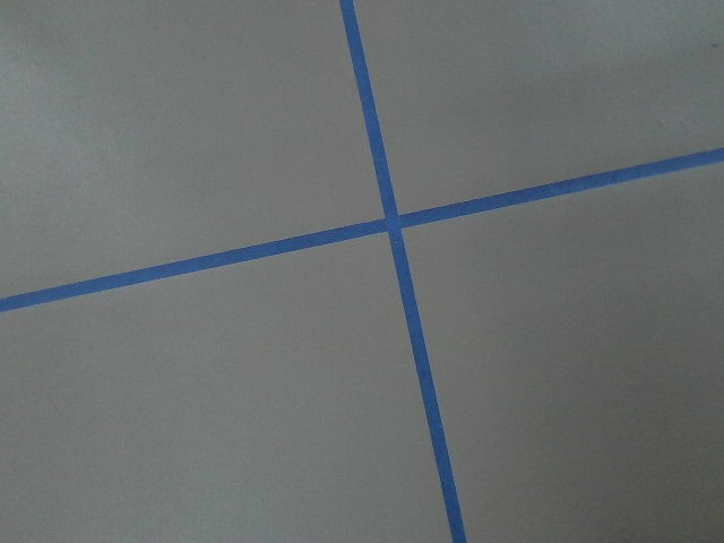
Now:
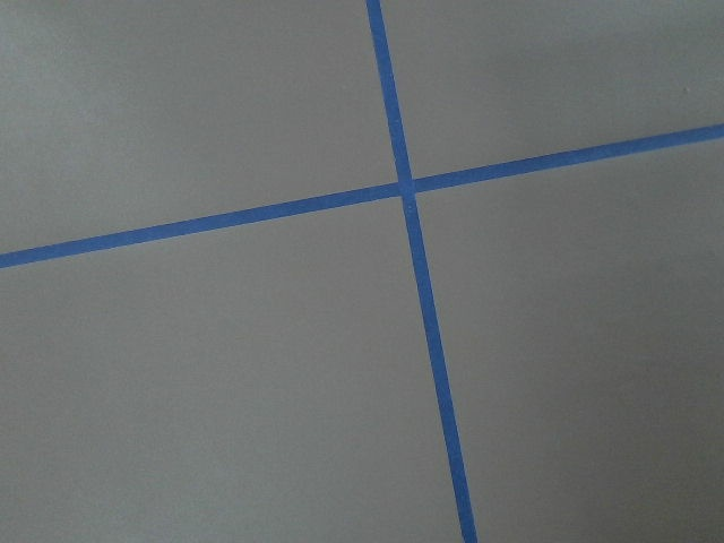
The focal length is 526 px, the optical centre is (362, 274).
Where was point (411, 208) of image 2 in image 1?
[397, 243]
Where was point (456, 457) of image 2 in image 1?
[448, 484]
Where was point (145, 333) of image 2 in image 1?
[144, 370]
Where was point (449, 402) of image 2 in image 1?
[440, 430]
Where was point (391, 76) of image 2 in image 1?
[376, 116]
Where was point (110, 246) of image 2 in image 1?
[109, 287]
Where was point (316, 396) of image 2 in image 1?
[311, 428]
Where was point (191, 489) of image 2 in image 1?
[192, 521]
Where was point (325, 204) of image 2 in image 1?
[315, 241]
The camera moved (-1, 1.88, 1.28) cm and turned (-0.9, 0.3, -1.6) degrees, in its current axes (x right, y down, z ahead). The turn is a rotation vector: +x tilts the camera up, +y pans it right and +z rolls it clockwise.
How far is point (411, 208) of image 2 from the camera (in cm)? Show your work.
Same point in image 1: (397, 243)
Lens distortion: small
With the camera's turn undone = (397, 243) rotated by (0.9, -0.3, 1.6) degrees = (395, 236)
Shift in y = 236 - 208 = 28 px
Pixels from centre = 236 - 274 = -38 px
Depth = (focal length × move down - pixels from centre × move ahead) / shift = (526 × 1.88 - (-38) × 1.28) / 28 = (988.88 - (-48.64)) / 28 = 1037.52 / 28 = 37.1 cm
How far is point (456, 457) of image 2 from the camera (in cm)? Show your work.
Same point in image 1: (448, 484)
Lens distortion: small
With the camera's turn undone = (448, 484) rotated by (0.9, -0.3, 1.6) degrees = (439, 477)
Shift in y = 477 - 457 = 20 px
Pixels from centre = 477 - 274 = 203 px
Depth = (focal length × move down - pixels from centre × move ahead) / shift = (526 × 1.88 - 203 × 1.28) / 20 = (988.88 - 259.84) / 20 = 729.04 / 20 = 36.5 cm
